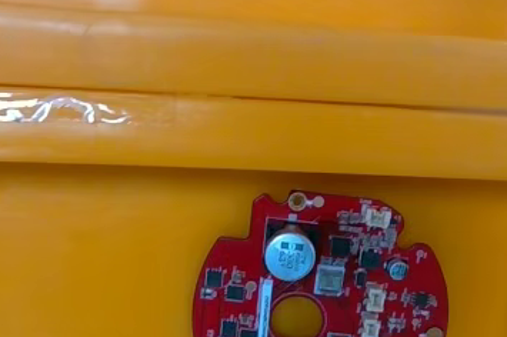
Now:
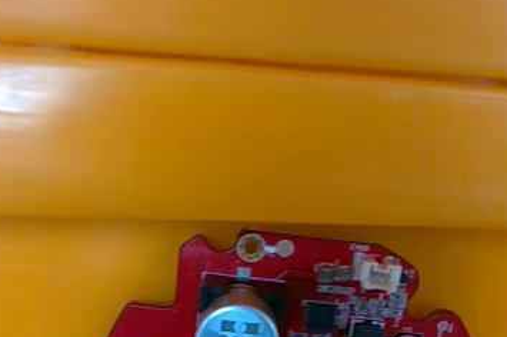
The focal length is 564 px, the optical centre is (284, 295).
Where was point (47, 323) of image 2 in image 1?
[168, 249]
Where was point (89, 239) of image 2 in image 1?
[196, 196]
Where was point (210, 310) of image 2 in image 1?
[273, 238]
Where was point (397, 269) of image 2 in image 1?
[389, 214]
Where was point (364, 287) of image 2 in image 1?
[369, 227]
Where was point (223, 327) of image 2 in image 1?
[282, 246]
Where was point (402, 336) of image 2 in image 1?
[393, 259]
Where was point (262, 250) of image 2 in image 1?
[304, 203]
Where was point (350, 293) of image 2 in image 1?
[359, 231]
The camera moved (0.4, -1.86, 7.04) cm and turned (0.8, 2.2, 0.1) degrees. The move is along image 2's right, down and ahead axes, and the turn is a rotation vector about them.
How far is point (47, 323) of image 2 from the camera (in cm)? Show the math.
Same point in image 1: (168, 249)
Lens distortion: small
With the camera's turn undone = (168, 249) rotated by (-0.8, -2.2, -0.1) degrees = (145, 257)
Disparity in x = 145 - 47 = 98 px
Pixels from centre = 145 - 284 = -139 px
Depth = (focal length · move right - pixels from centre · move ahead) / disparity = (564 · 0.4 - (-139) · 7.04) / 98 = (225.6 - (-978.56)) / 98 = 1204.16 / 98 = 12.3 cm
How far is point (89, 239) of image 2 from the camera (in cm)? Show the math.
Same point in image 1: (196, 196)
Lens distortion: small
With the camera's turn undone = (196, 196) rotated by (-0.8, -2.2, -0.1) degrees = (174, 204)
Disparity in x = 174 - 89 = 85 px
Pixels from centre = 174 - 284 = -110 px
Depth = (focal length · move right - pixels from centre · move ahead) / disparity = (564 · 0.4 - (-110) · 7.04) / 85 = (225.6 - (-774.4)) / 85 = 1000 / 85 = 11.8 cm
